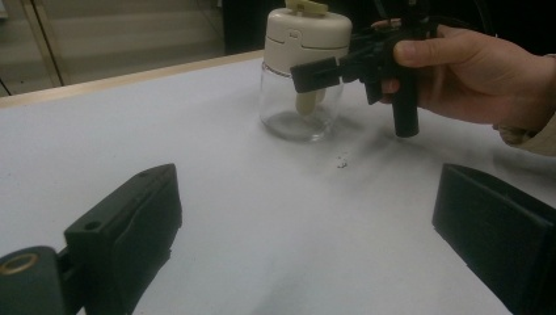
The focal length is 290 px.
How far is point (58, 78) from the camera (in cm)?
122.5
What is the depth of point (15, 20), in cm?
105.3
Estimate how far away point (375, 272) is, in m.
0.175
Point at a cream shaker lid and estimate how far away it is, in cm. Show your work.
Position in the image: (307, 30)
Edge pixels: (266, 34), (348, 43)
Apparent span = √((348 − 266)² + (43 − 34)²) = 82 px
Real span ≈ 7.3 cm
Distance = focal length × real span ÷ apparent span = 290 × 7.3 ÷ 82 = 25.8 cm
